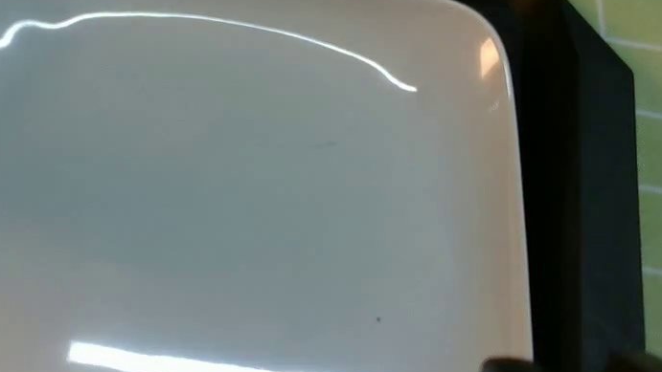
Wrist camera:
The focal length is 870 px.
Along the camera's optical axis, how much farther is point (x=193, y=108) than point (x=11, y=308) (cm)?

5.5 centimeters

From where this photo was taken, how far away is point (x=102, y=276) (cm)?

31.7 centimeters

How far does point (x=357, y=246) lie from the point of view of this shot (cm)?

34.5 centimeters

